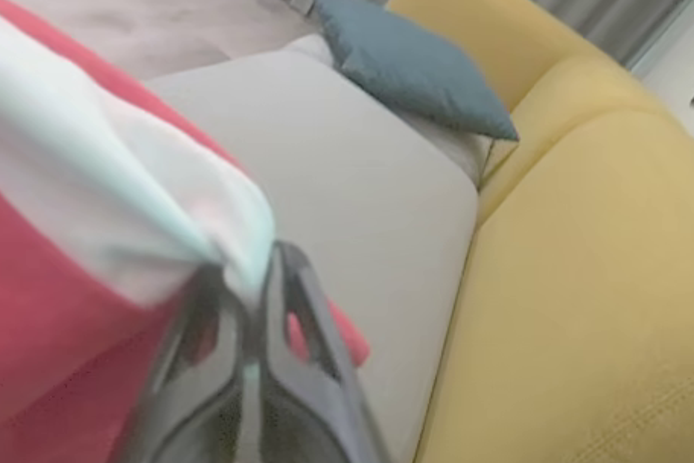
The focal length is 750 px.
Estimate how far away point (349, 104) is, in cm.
148.6
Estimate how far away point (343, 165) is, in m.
1.184
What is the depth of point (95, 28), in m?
2.096
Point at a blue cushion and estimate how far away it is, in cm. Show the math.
Location: (410, 66)
Edges: (309, 12), (517, 131)
Apparent span = √((517 - 309)² + (131 - 12)²) = 240 px
Real span ≈ 59.2 cm
Depth = focal length × real span / apparent span = 750 × 59.2 / 240 = 185.0 cm
